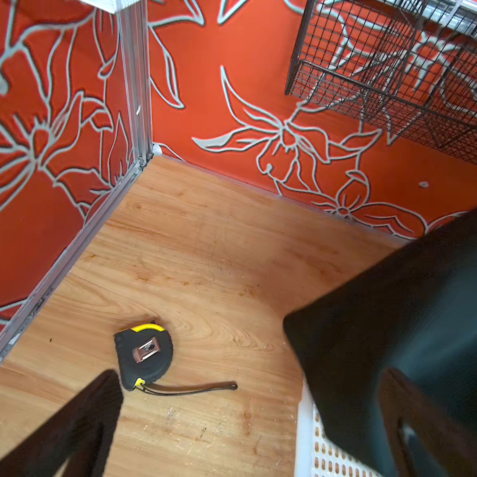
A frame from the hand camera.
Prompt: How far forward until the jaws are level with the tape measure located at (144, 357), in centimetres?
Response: Roughly 17.8 centimetres.

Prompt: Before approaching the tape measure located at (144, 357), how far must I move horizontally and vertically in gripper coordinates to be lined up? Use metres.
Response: Left by 0.134 metres and down by 0.206 metres.

